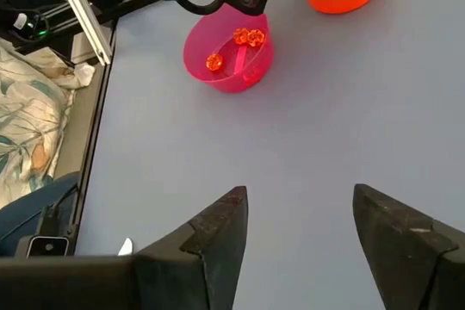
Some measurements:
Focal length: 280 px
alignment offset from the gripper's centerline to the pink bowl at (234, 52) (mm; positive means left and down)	[60, -53]
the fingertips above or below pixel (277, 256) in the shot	above
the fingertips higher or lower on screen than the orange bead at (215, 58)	lower
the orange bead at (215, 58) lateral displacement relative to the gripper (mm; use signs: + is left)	85
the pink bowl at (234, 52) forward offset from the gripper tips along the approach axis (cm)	31.0
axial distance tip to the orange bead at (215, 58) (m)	0.306
